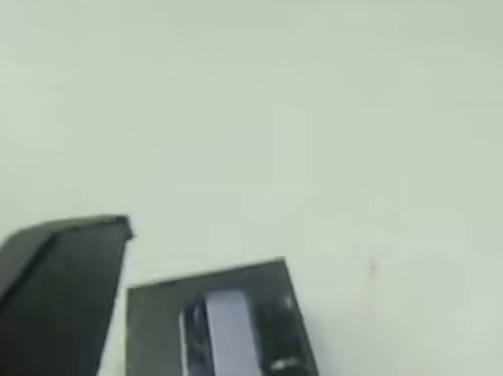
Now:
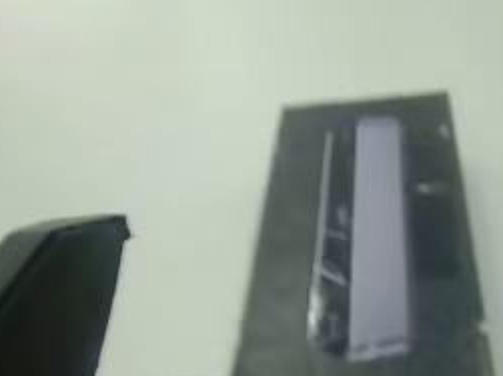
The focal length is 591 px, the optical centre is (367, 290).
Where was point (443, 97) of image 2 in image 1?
[281, 262]
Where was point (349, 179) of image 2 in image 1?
[208, 359]
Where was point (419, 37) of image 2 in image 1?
[246, 179]
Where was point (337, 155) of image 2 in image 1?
[191, 334]
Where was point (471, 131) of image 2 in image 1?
[307, 276]
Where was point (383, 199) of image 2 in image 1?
out of view
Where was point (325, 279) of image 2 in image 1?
out of view
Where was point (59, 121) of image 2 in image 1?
out of view
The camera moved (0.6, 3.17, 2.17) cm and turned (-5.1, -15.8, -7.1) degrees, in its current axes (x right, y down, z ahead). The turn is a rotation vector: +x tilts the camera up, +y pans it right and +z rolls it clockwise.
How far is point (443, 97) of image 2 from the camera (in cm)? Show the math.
Match in image 1: (281, 262)
Lens distortion: small
With the camera's turn undone = (281, 262) rotated by (5.1, 15.8, 7.1) degrees = (452, 208)
Parallax in y = 208 - 97 = 111 px
Pixels from centre = 208 - 290 = -82 px
Depth = (focal length · move down - pixels from centre · move ahead) / parallax = (591 · 3.17 - (-82) · 2.17) / 111 = (1873.47 - (-177.94)) / 111 = 2051.41 / 111 = 18.5 cm
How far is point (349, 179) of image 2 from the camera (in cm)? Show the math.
Match in image 1: (208, 359)
Lens distortion: small
With the camera's turn undone = (208, 359) rotated by (5.1, 15.8, 7.1) degrees = (371, 295)
Parallax in y = 295 - 179 = 116 px
Pixels from centre = 295 - 290 = 5 px
Depth = (focal length · move down - pixels from centre · move ahead) / parallax = (591 · 3.17 - 5 · 2.17) / 116 = (1873.47 - 10.85) / 116 = 1862.62 / 116 = 16.1 cm
